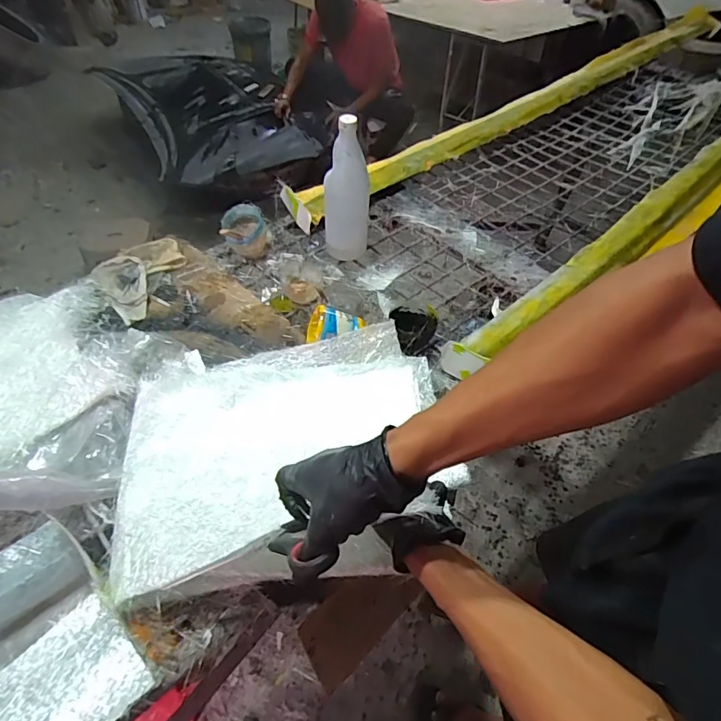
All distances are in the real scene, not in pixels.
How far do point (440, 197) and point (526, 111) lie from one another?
1.573 feet

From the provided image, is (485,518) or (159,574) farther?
(485,518)

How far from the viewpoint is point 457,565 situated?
0.417 metres

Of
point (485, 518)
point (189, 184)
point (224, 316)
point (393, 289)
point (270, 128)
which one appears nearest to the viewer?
point (224, 316)

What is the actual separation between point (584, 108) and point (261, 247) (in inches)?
45.52

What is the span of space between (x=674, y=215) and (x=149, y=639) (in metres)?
1.204

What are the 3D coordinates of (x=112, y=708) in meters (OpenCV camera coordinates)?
(-0.228, 0.320, 0.439)

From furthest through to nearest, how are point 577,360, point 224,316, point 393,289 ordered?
point 393,289 > point 224,316 > point 577,360

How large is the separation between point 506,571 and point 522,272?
823 mm

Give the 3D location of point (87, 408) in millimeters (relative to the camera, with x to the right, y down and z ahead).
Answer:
(-378, 67, 661)

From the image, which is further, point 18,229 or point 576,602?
point 18,229

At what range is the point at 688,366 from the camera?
0.953 ft

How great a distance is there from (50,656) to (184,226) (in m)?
2.155

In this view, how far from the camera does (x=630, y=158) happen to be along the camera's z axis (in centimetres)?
128.6

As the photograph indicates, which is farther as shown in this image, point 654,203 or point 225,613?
point 654,203

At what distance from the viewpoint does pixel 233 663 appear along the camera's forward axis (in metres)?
0.545

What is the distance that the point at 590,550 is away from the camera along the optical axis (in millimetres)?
570

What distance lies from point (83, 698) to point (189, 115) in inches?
101.56

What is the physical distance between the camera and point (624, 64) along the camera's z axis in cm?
157.1

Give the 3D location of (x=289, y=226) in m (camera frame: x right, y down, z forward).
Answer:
(-0.155, -0.290, 1.035)

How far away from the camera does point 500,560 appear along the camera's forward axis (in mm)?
1308

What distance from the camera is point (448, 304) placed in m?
0.878

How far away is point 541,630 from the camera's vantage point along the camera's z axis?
35.5cm
